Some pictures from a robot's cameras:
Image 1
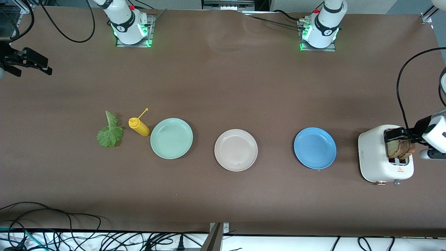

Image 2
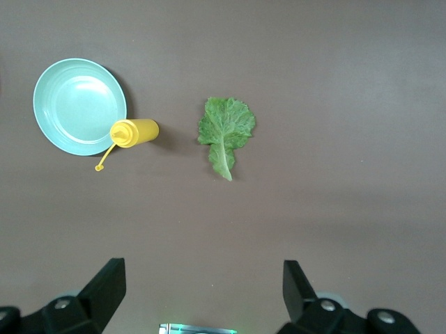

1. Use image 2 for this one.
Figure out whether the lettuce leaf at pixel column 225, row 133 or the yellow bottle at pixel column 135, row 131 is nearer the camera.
yellow bottle
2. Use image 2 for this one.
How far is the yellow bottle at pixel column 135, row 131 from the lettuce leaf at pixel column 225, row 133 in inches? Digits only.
7.3
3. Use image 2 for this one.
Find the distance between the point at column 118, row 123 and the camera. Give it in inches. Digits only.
17.2
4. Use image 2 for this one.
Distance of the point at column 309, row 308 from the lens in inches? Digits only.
4.2
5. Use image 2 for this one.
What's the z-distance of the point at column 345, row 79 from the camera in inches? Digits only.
21.6
